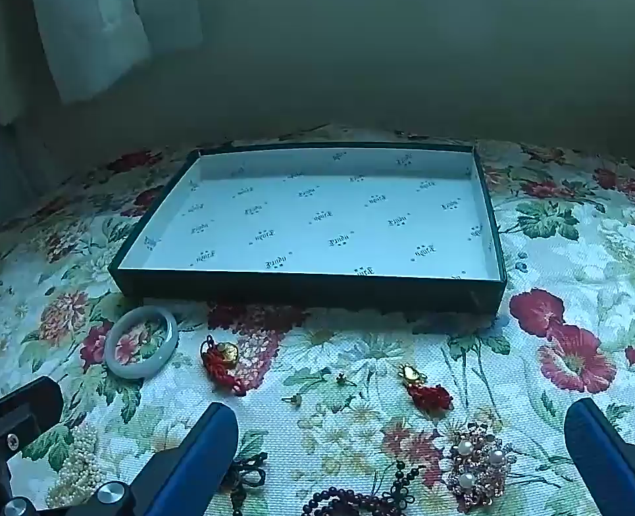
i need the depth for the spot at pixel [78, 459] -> 22.3 centimeters.
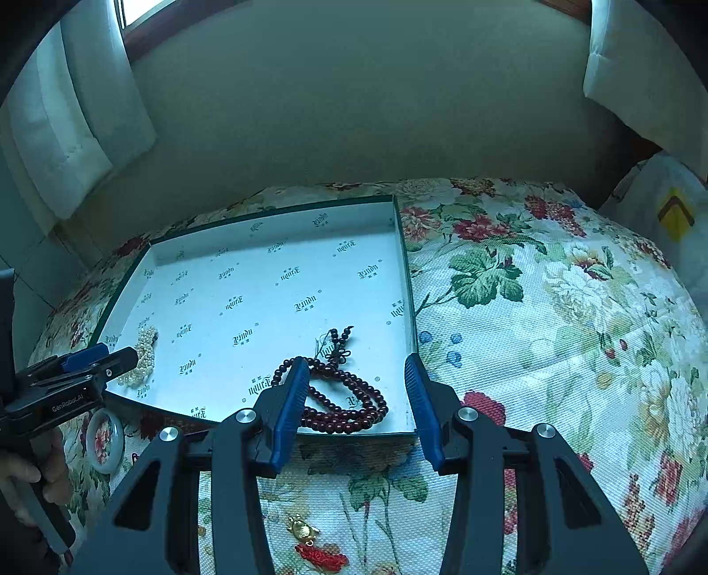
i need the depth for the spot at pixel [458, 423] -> 7.3 centimeters.
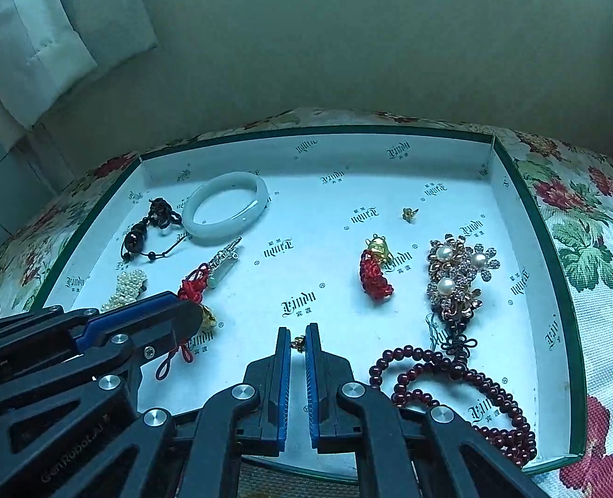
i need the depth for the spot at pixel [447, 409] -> 6.5 centimeters.
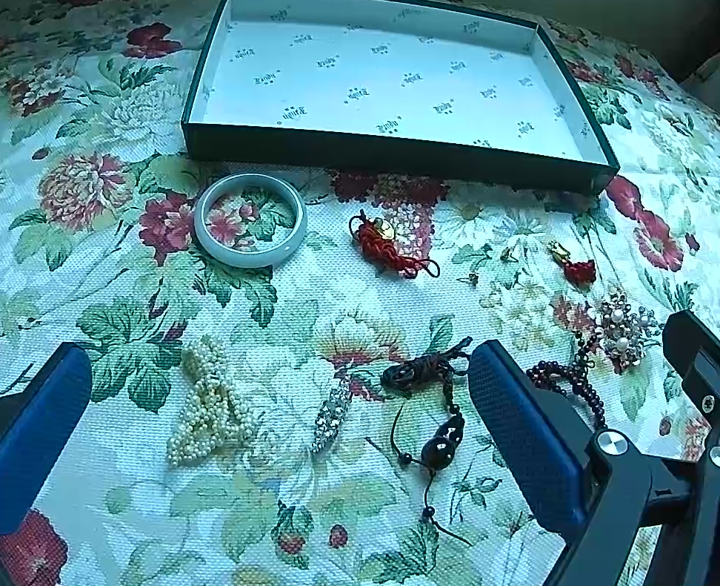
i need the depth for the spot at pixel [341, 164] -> 30.3 centimeters.
